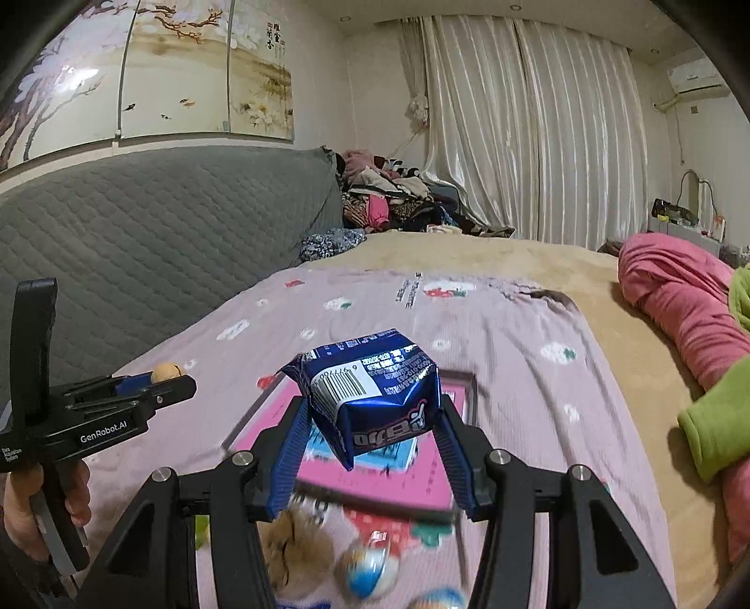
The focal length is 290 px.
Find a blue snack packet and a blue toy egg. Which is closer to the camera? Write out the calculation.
Blue snack packet: pixel (371, 389), depth ≈ 10.4 cm
Blue toy egg: pixel (371, 569), depth ≈ 16.8 cm
Depths: 10.4 < 16.8
Closer: blue snack packet
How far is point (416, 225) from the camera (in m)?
1.804
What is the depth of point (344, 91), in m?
2.072
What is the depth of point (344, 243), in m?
1.342
